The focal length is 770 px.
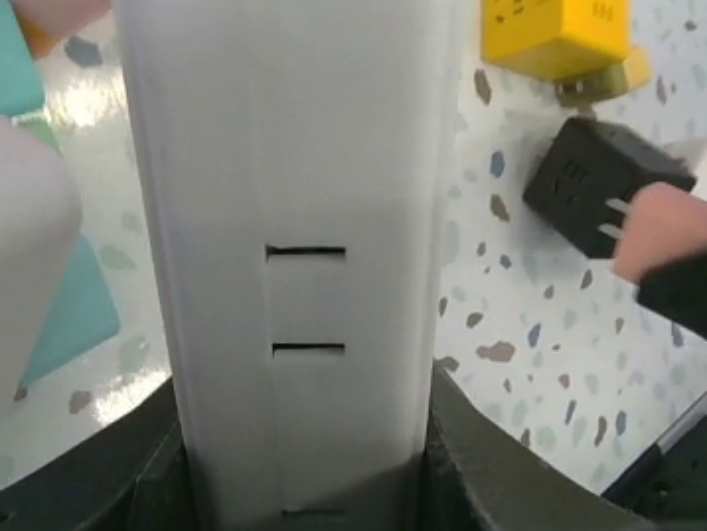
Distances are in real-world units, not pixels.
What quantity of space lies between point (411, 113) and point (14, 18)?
0.224m

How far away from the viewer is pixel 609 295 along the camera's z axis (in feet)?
1.668

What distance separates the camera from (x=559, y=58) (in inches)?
16.92

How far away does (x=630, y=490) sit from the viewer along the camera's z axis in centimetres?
50.5

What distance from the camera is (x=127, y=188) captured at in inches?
12.35

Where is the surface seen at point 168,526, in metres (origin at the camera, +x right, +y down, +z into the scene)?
(-0.021, 0.030, 0.090)

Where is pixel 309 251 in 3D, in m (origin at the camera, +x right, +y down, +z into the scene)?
(-0.005, -0.001, 0.080)

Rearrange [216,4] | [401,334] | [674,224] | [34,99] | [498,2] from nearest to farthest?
[216,4] < [401,334] < [34,99] < [674,224] < [498,2]

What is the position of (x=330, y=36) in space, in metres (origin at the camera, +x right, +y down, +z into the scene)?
(-0.002, -0.020, 0.066)

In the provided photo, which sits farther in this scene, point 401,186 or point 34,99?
point 34,99

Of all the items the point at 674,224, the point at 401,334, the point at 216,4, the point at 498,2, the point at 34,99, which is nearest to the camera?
the point at 216,4

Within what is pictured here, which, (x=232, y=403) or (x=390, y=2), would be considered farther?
(x=232, y=403)

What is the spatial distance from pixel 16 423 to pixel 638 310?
1.315 feet

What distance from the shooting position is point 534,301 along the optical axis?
462 millimetres

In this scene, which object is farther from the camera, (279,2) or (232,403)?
(232,403)

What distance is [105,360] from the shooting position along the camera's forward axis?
307 mm

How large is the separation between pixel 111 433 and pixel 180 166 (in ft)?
0.137

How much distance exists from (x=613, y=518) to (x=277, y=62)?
5.2 centimetres

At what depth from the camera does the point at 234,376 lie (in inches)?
3.48

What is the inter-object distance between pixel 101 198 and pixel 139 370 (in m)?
0.071

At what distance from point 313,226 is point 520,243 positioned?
0.394 m

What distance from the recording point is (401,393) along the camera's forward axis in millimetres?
91

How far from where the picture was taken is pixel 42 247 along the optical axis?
0.185 meters
